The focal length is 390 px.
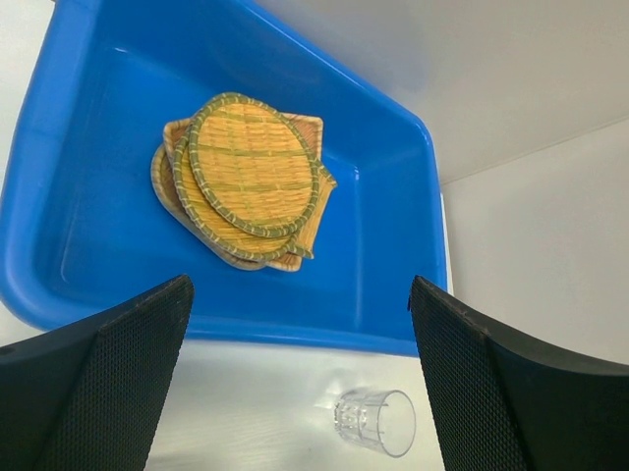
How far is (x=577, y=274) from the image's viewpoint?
0.703 meters

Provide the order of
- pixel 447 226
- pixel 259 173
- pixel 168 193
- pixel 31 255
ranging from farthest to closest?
pixel 447 226 → pixel 259 173 → pixel 168 193 → pixel 31 255

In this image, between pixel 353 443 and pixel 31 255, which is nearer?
pixel 31 255

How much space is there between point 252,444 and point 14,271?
1.123 feet

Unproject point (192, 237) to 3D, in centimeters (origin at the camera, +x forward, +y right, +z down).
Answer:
(46.8, -14.8, -0.1)

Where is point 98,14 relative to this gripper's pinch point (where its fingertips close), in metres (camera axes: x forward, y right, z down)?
(0.165, -0.172, -0.202)

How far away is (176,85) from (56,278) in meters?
0.281

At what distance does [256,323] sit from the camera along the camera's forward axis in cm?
34.5

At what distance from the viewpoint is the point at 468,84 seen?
587 millimetres

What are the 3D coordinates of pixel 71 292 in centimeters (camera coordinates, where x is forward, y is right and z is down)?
(37.0, -23.5, 5.2)

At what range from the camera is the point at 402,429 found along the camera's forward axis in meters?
0.518

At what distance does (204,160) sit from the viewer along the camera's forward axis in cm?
42.0

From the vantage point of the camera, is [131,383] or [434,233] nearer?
[131,383]

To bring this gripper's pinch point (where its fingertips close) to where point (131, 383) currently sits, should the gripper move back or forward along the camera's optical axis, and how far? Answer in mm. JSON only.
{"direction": "back", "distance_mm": 49}

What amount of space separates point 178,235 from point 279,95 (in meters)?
0.246

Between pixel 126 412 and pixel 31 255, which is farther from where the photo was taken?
pixel 31 255

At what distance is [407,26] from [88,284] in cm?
47.3

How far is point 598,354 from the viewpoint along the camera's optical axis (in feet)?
2.164

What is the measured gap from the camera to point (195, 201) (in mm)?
401

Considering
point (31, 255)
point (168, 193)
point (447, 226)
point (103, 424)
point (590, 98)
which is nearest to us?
point (103, 424)

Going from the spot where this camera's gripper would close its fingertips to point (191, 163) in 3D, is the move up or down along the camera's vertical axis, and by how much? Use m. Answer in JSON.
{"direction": "up", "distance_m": 0.096}

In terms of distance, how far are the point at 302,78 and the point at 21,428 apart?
52.1 cm

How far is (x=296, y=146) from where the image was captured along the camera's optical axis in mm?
516

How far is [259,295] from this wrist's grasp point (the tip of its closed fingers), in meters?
0.375

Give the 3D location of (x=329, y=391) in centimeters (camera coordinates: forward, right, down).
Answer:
(56.3, 2.2, 22.2)

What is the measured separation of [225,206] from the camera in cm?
42.0

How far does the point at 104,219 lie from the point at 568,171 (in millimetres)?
799
